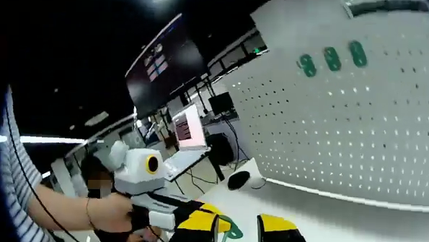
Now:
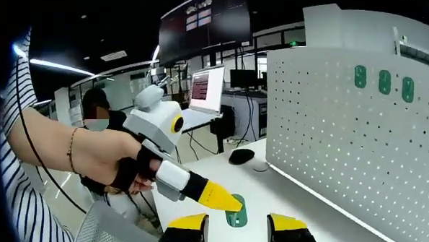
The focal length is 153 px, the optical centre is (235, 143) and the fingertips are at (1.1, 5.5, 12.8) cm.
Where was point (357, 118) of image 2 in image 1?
[322, 107]
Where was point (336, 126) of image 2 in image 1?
[306, 122]
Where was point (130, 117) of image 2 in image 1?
[115, 178]
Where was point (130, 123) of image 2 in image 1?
[117, 184]
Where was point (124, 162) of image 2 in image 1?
[130, 213]
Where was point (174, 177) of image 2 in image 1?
[164, 223]
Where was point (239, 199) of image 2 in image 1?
[227, 220]
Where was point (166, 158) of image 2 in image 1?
[152, 208]
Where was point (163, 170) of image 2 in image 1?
[152, 219]
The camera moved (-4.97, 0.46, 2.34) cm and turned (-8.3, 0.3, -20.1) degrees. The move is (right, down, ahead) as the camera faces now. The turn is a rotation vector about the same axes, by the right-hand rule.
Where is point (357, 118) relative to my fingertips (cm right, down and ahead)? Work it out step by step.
In image 1: (322, 107)
Lens distortion: too large to triangulate
Depth by eye ≈ 22.5 cm
Right of the camera ≈ 23.8 cm
Down from the camera ≈ -4.8 cm
Offset = (right, down, depth) − fingertips = (23.8, -4.8, 22.5) − (1.1, 5.5, 12.8) = (22.7, -10.3, 9.7) cm
Between the fingers? no
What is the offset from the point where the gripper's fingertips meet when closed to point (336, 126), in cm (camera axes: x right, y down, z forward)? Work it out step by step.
In image 1: (306, 122)
Lens distortion: too large to triangulate
Depth by eye ≈ 27.3 cm
Right of the camera ≈ 21.5 cm
Down from the camera ≈ -3.7 cm
Offset = (right, down, depth) − fingertips = (21.5, -3.7, 27.3) − (1.1, 5.5, 12.8) = (20.4, -9.2, 14.5) cm
Between the fingers? no
